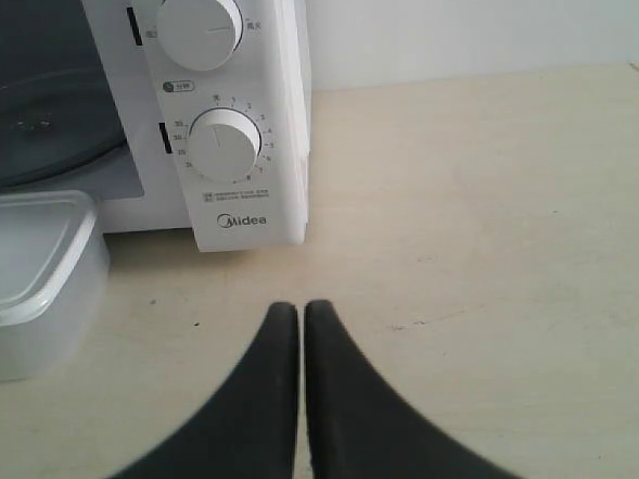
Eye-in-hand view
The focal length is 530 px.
How far laterally do the gripper fingers have to travel to be aligned with the container @ column 33, row 255? Answer in cm.
left 17.5 cm
In the wrist-mounted camera's picture, how far above or below the tool's aim does the microwave @ column 141, row 83 appear? Answer in cm.
up 2.2 cm
What forward advance puts the fingertips level with the microwave @ column 141, row 83? Answer in cm.
23.9 cm
